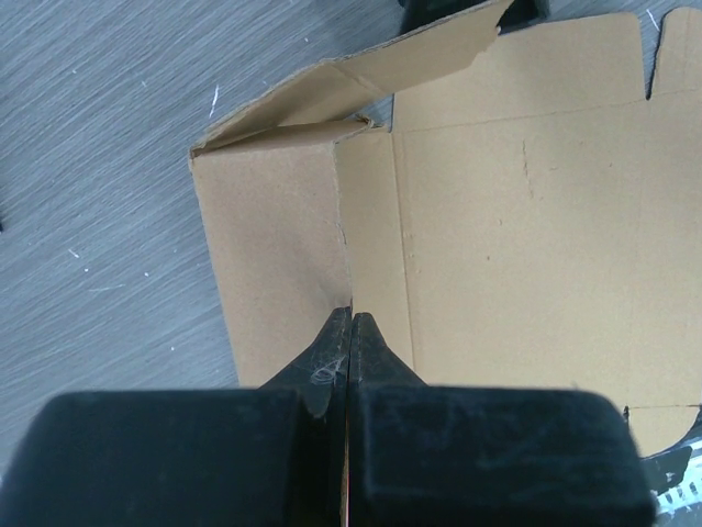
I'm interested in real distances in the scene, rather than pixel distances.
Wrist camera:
distance from the point at [684, 271] to the point at [493, 44] is roughly 0.23 metres
The point at [528, 141] has a depth from the camera of 0.31 metres.
From the lens, the point at [677, 372] is about 0.36 metres away.
In this image, the depth of the point at [684, 271] is roughly 0.33 metres.
Checking the point at [667, 220] against the point at [210, 340], the one with less depth is the point at [667, 220].
The distance between the camera and the point at [486, 343] comes out to 0.37 metres.
The Euclidean distance from the point at [667, 220] to the point at [486, 343] measures 0.17 metres.
